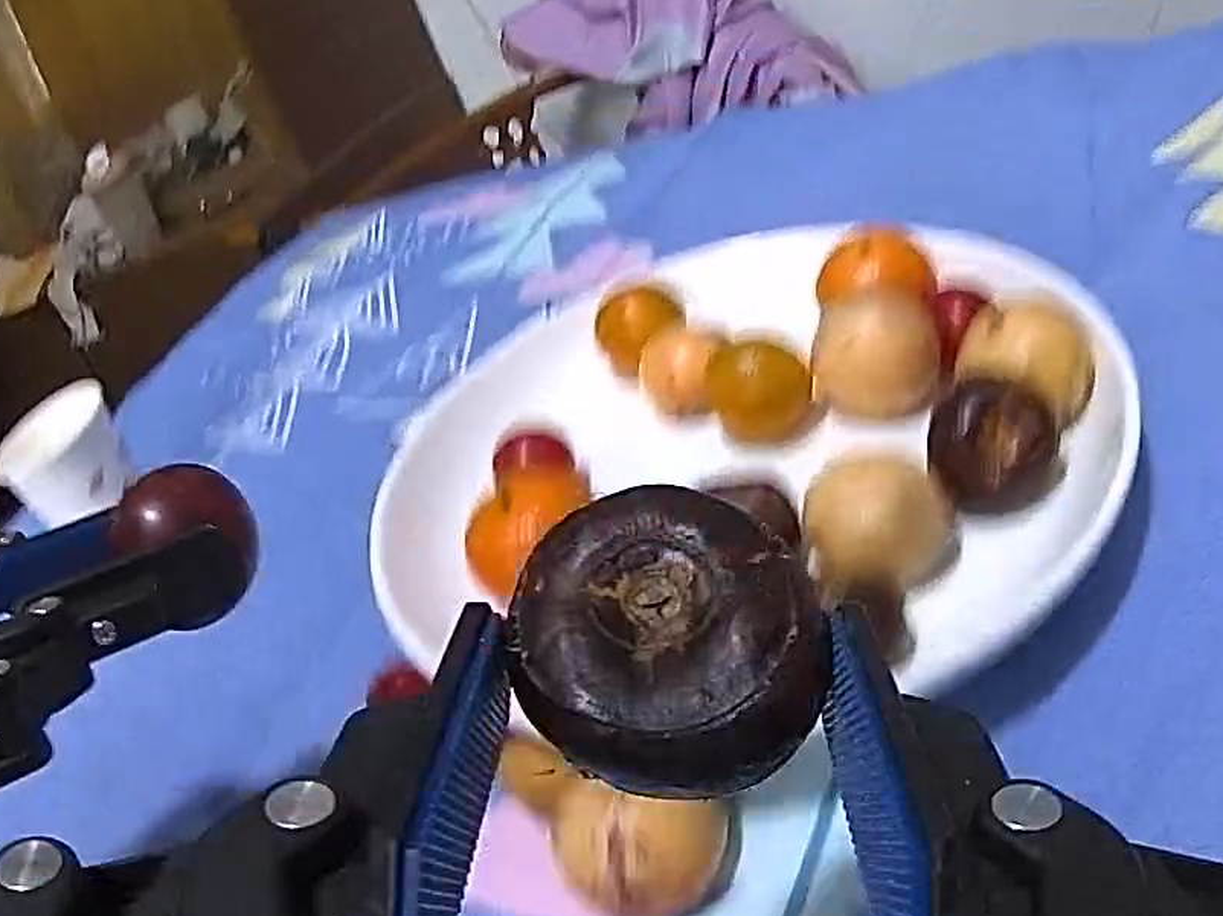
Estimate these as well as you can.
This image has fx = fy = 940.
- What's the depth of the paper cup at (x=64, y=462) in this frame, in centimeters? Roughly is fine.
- The camera is 39 cm from the paper cup at (x=64, y=462).
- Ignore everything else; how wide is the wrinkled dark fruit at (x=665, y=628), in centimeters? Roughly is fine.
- Somewhere near 4 cm.
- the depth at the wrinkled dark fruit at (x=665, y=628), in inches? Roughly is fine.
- Approximately 4 in.
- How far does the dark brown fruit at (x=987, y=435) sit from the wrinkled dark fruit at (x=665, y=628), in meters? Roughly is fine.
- 0.18 m or so.
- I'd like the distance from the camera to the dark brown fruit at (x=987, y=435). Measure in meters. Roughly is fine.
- The dark brown fruit at (x=987, y=435) sits about 0.26 m away.
